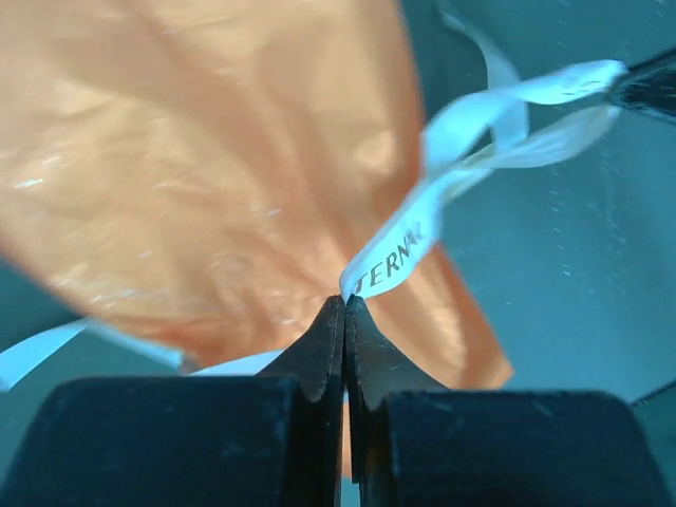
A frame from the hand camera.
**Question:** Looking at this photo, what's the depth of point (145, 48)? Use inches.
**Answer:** 7.5 inches.

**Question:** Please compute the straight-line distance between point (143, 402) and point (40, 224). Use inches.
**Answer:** I'd say 7.9 inches.

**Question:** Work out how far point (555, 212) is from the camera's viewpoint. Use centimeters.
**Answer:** Depth: 31.4 centimeters.

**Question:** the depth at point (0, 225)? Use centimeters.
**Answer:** 18.7 centimeters or so.

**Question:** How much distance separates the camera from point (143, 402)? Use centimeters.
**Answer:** Roughly 3.3 centimeters.

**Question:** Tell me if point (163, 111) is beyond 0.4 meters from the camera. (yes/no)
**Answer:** no

